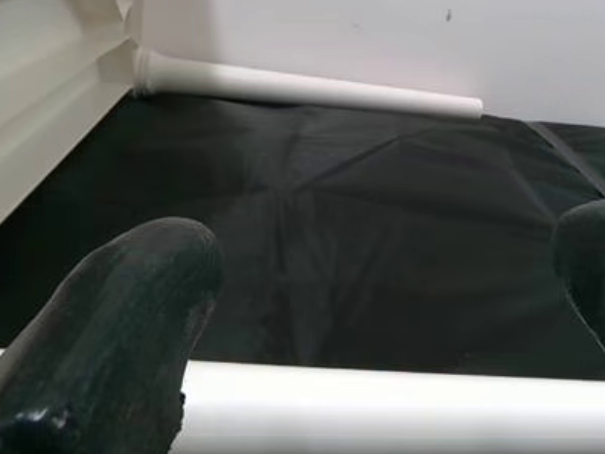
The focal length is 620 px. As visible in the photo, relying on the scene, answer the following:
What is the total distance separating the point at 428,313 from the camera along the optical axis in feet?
0.993

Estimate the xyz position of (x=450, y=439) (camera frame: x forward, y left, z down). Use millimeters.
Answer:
(218, -52, 74)

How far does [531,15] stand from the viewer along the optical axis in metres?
0.654

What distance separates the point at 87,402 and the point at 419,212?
0.364 m

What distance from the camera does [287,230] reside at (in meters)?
0.369

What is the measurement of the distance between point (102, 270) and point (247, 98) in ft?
2.036

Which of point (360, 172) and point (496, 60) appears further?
point (496, 60)

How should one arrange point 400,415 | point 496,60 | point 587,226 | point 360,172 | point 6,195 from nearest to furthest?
point 587,226
point 400,415
point 6,195
point 360,172
point 496,60

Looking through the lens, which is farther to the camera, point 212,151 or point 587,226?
point 212,151

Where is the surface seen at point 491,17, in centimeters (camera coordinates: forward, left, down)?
(65.7, -21.0, -23.4)

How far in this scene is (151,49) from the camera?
68.6 cm

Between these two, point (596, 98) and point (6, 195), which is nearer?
point (6, 195)

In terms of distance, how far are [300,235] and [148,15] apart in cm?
42.4

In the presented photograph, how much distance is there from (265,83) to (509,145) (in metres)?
0.268

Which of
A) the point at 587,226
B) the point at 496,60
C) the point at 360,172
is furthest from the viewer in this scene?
the point at 496,60

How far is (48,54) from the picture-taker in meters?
0.436

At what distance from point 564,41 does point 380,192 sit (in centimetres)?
38.0

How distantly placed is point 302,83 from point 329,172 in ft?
0.800

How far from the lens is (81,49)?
1.594 ft

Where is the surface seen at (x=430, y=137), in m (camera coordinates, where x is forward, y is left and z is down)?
(0.565, -0.120, -0.084)

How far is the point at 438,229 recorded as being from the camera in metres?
0.390

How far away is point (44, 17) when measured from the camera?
0.435 metres

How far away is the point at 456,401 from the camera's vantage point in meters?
0.216
